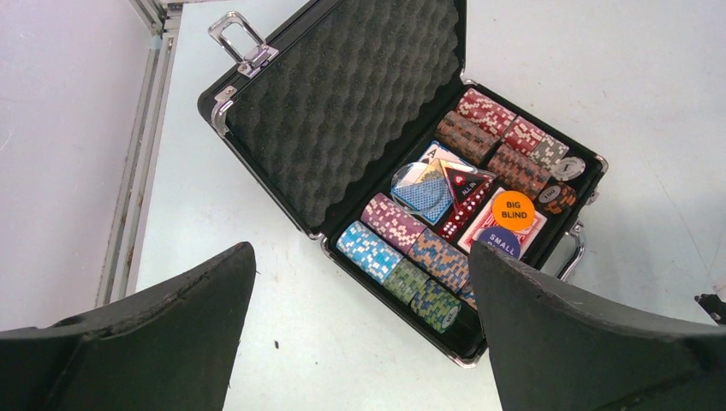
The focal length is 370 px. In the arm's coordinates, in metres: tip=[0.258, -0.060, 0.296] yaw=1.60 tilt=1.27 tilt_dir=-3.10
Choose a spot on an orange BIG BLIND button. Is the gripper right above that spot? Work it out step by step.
Orange BIG BLIND button: at (513, 207)
Where the gripper would land: (373, 320)
Error right in the picture ≈ 0.164 m
Error up in the picture ≈ 0.119 m
Picture right, in the arm's axes = (cos(yaw), sin(yaw)) = (cos(1.60), sin(1.60)) = (-0.029, 1.000)
Picture up, in the arm's axes = (-sin(yaw), cos(yaw)) = (-1.000, -0.029)
Move = error right × picture right + error up × picture up = 0.164 × (-0.029, 1.000) + 0.119 × (-1.000, -0.029) = (-0.124, 0.161) m
Target = tip + move = (0.258, -0.060) + (-0.124, 0.161) = (0.134, 0.101) m
Distance to move = √((-0.124)² + 0.161²) = 0.203 m
Lined up (within 0.02 m)? 0.203 ≥ 0.02, so no
